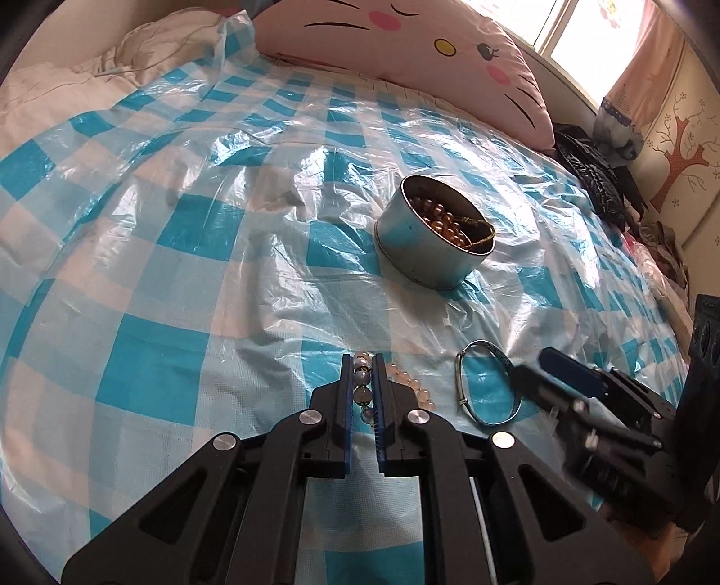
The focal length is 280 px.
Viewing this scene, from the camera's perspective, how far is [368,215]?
0.243m

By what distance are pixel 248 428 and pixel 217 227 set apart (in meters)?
0.142

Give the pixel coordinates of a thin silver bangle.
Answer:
[459,378]

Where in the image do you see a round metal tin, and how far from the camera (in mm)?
[423, 251], 203 mm

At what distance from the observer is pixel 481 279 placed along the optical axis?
25.5 cm

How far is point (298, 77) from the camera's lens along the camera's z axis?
1.715 feet

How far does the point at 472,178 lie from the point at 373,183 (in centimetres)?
22.2

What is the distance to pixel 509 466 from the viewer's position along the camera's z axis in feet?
0.161

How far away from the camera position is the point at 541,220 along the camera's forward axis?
1.105 ft

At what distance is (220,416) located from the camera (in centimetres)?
10.8

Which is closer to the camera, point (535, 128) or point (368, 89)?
point (368, 89)

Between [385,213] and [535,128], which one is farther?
[535,128]

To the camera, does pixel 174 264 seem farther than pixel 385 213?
No

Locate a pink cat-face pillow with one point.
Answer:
(404,46)

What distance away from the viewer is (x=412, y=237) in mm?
203

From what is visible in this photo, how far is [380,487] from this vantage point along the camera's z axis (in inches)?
3.85

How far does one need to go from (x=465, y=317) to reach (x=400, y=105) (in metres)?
0.609

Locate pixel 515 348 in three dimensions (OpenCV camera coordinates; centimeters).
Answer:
(13.4, 4.6, 20.6)

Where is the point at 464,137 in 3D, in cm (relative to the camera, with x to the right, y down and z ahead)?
(25.8, -37.9, 56.2)

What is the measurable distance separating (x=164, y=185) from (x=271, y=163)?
0.104 metres
